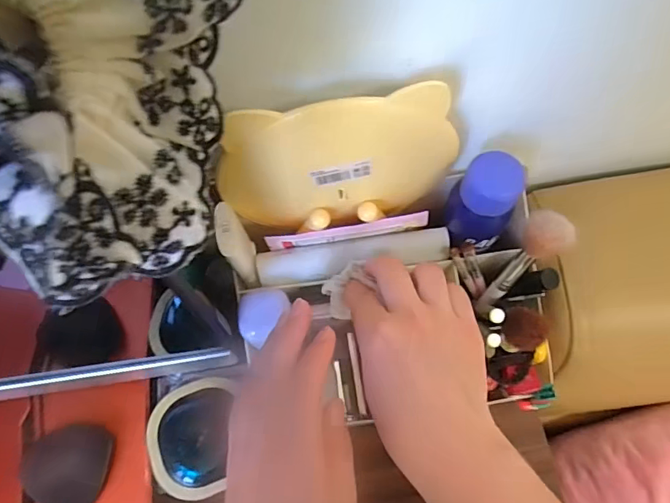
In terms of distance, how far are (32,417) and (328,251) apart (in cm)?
26.5

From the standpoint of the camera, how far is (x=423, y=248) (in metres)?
0.347

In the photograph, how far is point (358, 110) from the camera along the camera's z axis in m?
0.252

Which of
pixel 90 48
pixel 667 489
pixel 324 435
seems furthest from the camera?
pixel 667 489

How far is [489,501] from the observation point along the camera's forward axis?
9.38 inches

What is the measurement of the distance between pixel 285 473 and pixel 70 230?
0.687 feet

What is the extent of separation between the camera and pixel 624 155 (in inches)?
38.64

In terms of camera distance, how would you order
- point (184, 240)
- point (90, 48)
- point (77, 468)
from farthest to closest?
point (77, 468) > point (184, 240) > point (90, 48)

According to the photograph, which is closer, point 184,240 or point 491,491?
point 184,240

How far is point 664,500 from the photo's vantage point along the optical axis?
0.397m

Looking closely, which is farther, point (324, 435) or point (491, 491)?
point (324, 435)

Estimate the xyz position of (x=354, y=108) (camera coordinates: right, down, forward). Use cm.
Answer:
(1.0, -7.5, 25.1)

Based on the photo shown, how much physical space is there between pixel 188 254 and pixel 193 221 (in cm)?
1.1

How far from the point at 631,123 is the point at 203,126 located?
1.054m

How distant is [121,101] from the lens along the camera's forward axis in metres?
0.136

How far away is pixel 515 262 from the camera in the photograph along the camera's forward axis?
0.343m

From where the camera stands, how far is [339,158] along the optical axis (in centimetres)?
27.9

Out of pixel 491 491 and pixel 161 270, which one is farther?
pixel 491 491

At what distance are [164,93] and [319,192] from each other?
157 mm

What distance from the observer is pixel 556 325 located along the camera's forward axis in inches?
13.63

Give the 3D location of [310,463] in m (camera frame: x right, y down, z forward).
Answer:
(-0.014, 0.119, 0.268)

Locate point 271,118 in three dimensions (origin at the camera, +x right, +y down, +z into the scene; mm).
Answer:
(-33, -69, 247)

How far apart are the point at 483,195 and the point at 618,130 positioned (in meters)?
0.853
